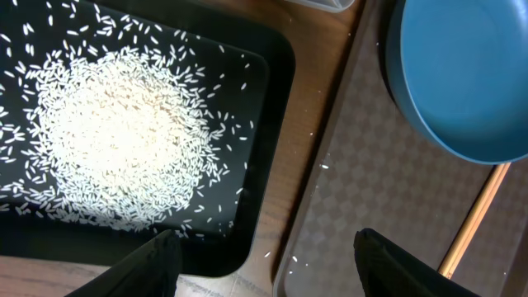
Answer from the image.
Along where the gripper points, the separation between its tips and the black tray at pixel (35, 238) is 0.074 m.
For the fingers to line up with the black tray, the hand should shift 0.168 m to the left.
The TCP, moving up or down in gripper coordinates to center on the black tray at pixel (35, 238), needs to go 0.072 m down.
